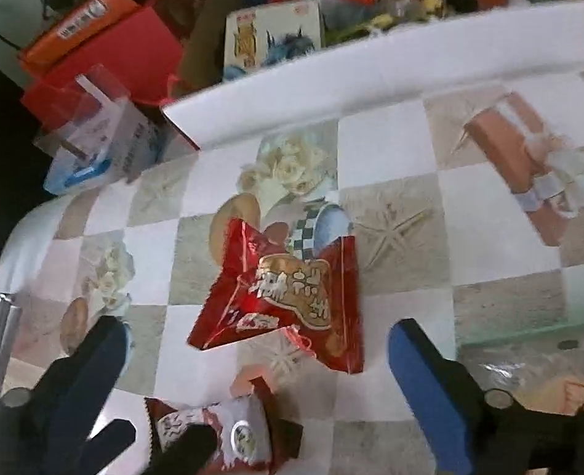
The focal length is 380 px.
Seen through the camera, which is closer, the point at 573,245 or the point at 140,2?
the point at 573,245

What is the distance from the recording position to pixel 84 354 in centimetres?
8.4

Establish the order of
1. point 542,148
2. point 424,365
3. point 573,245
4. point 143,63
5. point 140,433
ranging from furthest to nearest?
1. point 143,63
2. point 140,433
3. point 542,148
4. point 573,245
5. point 424,365

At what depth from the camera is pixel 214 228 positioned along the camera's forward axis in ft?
0.851

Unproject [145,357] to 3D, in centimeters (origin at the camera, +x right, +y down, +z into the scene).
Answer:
(-10.0, 8.5, 24.1)

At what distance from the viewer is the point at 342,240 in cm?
21.1

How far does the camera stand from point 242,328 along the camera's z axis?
164 millimetres

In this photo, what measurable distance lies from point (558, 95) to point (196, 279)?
0.890 ft

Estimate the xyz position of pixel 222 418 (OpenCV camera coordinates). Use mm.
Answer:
(-33, 93, 175)

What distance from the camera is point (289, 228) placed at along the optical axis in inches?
9.20

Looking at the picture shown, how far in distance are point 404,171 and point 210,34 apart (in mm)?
299

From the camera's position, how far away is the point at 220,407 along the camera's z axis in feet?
0.588

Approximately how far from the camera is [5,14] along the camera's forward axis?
46.9 cm

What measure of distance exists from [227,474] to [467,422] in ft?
0.544

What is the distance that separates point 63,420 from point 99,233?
28.2 cm

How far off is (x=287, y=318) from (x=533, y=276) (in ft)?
0.409

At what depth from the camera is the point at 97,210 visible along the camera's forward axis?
1.084 feet

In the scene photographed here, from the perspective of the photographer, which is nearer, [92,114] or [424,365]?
[424,365]

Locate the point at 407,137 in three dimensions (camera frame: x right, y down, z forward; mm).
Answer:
(73, -61, 223)

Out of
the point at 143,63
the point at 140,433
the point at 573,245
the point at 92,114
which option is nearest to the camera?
the point at 573,245

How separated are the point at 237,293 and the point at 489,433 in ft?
0.421

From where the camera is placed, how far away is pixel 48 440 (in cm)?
5.9

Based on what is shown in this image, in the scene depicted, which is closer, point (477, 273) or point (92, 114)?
point (477, 273)
